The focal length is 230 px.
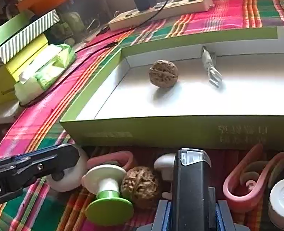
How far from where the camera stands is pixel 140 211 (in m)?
0.151

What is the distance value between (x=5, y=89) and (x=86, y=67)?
0.275m

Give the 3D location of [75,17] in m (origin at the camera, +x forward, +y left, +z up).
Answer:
(0.604, 0.205, 0.286)

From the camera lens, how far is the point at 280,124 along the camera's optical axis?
0.120 metres

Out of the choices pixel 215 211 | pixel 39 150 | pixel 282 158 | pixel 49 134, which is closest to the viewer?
pixel 215 211

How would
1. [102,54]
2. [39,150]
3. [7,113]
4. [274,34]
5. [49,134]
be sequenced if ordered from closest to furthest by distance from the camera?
1. [39,150]
2. [274,34]
3. [49,134]
4. [102,54]
5. [7,113]

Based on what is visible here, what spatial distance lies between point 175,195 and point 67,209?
120mm

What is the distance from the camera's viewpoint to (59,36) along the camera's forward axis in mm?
654

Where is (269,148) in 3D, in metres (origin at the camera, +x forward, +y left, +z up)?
(0.138, -0.087, -0.021)

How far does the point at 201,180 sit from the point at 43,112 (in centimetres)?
32.1

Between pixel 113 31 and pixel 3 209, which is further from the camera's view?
pixel 113 31

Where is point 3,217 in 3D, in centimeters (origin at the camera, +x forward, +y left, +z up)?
(21.4, 17.2, -10.9)

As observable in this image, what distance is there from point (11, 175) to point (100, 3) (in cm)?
68.2

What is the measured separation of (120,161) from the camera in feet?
0.574

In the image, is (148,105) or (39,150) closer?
(39,150)

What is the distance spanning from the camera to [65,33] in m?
0.637

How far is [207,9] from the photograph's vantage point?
437mm

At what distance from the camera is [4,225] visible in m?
0.203

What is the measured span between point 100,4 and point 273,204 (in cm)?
73.7

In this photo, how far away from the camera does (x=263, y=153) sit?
0.139 m

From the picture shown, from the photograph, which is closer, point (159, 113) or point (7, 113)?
point (159, 113)

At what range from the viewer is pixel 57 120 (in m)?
0.309

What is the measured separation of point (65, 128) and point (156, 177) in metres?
0.114
